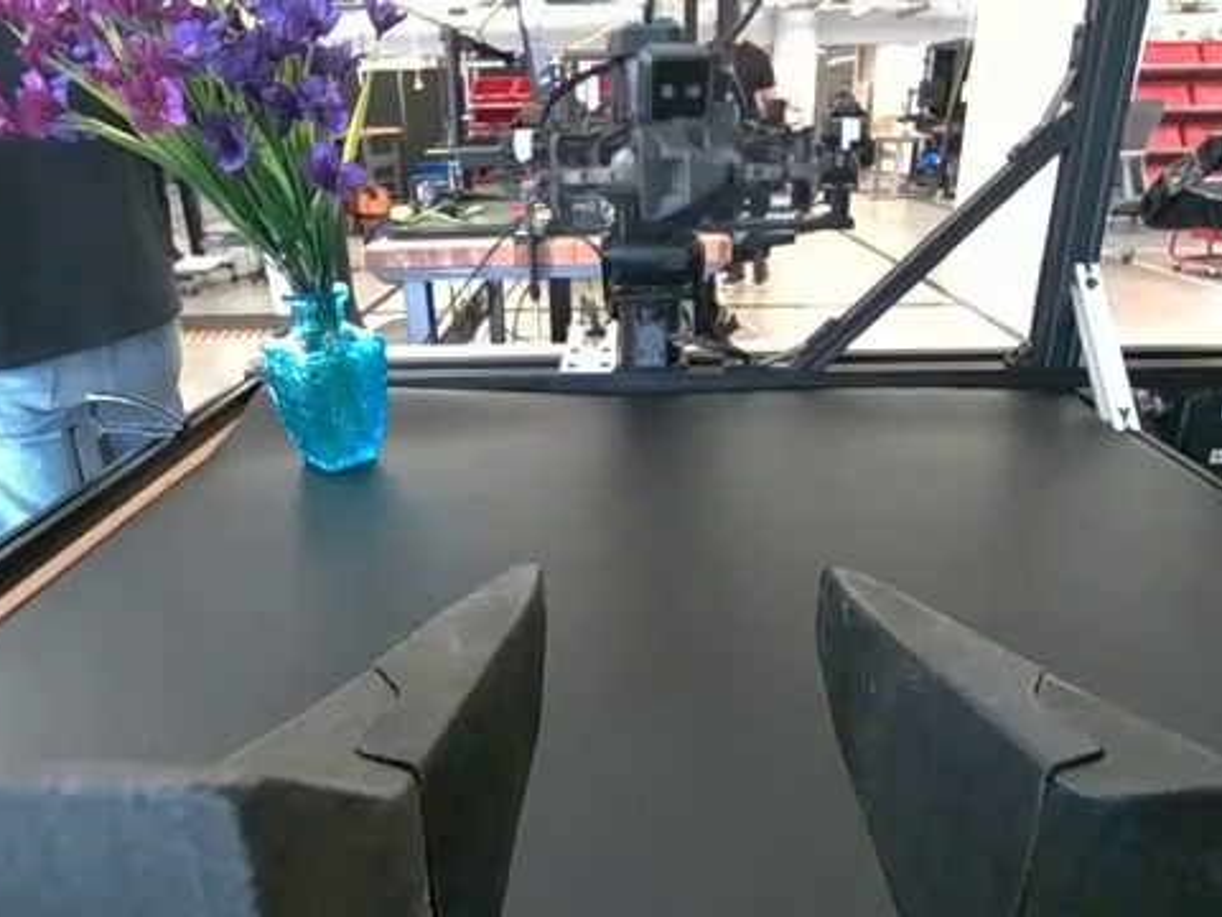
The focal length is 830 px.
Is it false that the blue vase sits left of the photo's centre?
No.
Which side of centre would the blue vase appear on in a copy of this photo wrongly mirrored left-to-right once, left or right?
Right.
